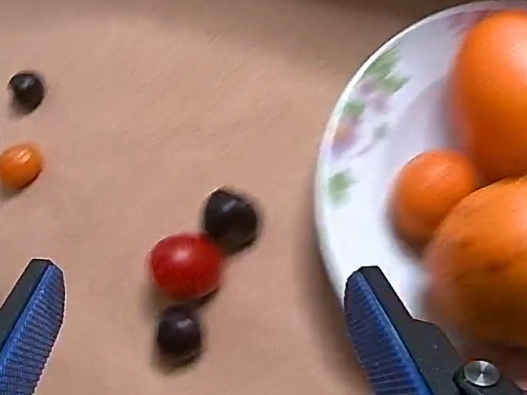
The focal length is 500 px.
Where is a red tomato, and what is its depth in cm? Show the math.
Location: (184, 265)
Edge pixels: (150, 266), (221, 266)
Size in the image = 221 - 150 = 71 px
Actual size ~ 3.0 cm
Depth = focal length * actual size / size in the image = 500 * 3.0 / 71 = 21.1 cm
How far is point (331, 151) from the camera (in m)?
0.201
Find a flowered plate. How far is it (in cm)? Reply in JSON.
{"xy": [356, 155], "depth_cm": 20.3}
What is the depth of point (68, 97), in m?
0.309
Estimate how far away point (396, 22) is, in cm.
25.1
